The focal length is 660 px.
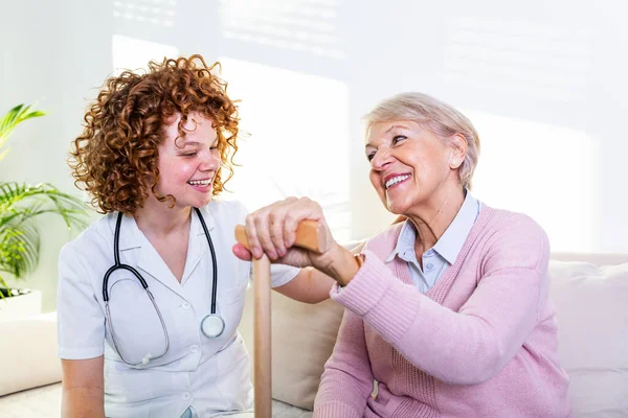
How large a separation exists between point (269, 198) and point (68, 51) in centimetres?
169

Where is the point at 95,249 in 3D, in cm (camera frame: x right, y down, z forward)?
(-56, 10, 167)

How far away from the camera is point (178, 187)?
164 centimetres

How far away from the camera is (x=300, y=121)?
281 centimetres

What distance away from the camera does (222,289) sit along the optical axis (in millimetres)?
1735

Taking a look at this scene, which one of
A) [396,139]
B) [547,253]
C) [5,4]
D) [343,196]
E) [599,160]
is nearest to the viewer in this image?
[547,253]

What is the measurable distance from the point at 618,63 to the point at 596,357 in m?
0.93

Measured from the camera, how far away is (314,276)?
6.04 feet

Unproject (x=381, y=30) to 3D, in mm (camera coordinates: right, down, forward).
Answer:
(254, -672, 2479)

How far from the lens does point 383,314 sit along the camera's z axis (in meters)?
1.03

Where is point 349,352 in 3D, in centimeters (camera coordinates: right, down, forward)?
(9, 35, 161)

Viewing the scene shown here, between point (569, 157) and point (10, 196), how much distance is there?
111 inches

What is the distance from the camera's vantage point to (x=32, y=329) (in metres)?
2.33

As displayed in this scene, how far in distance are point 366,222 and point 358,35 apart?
73cm

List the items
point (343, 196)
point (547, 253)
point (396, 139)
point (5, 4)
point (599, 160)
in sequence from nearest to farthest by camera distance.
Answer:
1. point (547, 253)
2. point (396, 139)
3. point (599, 160)
4. point (343, 196)
5. point (5, 4)

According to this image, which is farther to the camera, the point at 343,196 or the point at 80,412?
the point at 343,196

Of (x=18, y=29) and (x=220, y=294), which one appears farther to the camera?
(x=18, y=29)

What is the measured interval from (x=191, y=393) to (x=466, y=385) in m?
0.76

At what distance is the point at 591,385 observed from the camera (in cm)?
158

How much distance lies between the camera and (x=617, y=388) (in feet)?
5.13

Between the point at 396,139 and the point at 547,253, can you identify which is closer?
the point at 547,253

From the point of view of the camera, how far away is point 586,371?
1.59 metres

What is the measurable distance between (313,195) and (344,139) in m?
0.29
